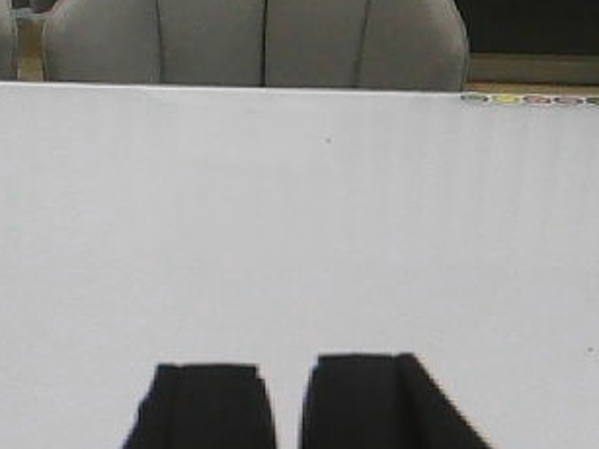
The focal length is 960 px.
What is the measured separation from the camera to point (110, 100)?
83.7 cm

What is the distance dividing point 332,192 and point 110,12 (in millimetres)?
527

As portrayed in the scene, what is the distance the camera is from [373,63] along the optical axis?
1.097 meters

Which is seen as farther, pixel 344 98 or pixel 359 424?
pixel 344 98

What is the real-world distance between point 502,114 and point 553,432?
438mm

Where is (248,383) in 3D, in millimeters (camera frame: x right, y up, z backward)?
(-6, -19, -118)

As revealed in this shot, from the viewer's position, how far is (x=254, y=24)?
115.5 centimetres

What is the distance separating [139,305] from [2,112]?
0.352 meters

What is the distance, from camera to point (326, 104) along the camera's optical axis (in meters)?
0.841

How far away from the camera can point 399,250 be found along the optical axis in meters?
0.593

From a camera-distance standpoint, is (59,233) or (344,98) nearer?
(59,233)

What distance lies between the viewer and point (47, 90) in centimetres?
85.5

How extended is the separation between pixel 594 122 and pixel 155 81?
20.96 inches

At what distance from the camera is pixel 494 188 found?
688mm

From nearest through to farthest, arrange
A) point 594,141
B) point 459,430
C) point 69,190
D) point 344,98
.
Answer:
point 459,430, point 69,190, point 594,141, point 344,98

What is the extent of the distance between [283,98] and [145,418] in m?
0.758

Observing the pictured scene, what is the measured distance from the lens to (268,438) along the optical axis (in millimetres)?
107

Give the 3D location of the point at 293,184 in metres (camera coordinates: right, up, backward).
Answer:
(-0.004, 0.028, -0.680)

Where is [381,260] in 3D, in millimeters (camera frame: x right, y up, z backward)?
(49, -22, -582)

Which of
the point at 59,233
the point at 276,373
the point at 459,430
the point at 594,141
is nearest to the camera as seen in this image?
the point at 459,430

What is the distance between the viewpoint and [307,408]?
117mm

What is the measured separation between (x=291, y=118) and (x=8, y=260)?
313 millimetres

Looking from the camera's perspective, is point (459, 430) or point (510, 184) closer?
point (459, 430)
